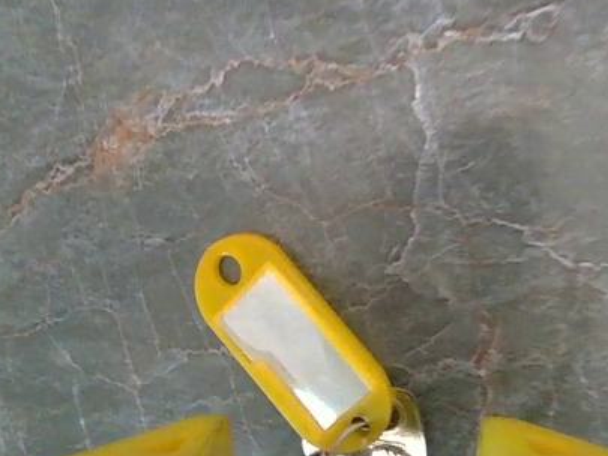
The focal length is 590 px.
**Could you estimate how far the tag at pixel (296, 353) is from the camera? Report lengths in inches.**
It's roughly 4 in from the lens.

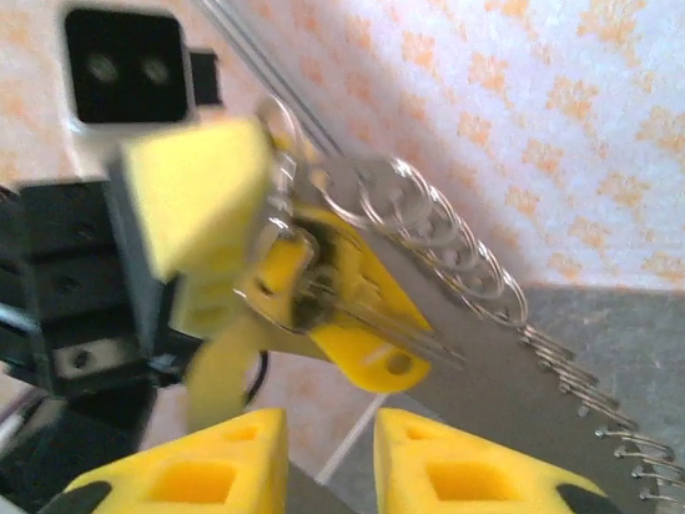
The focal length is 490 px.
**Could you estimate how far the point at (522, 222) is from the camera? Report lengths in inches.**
It's roughly 28 in from the lens.

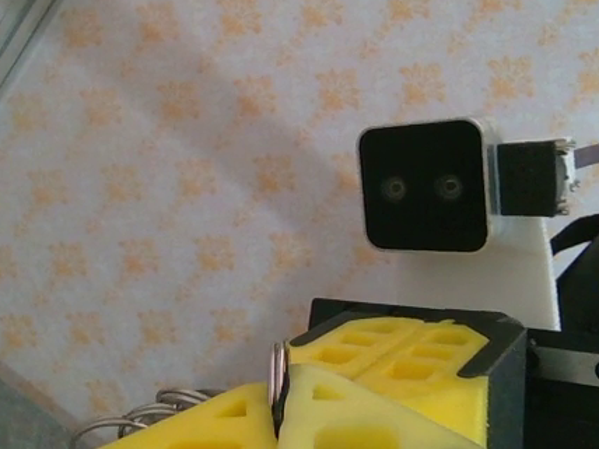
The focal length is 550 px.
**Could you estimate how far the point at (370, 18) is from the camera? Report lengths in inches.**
It's roughly 24 in from the lens.

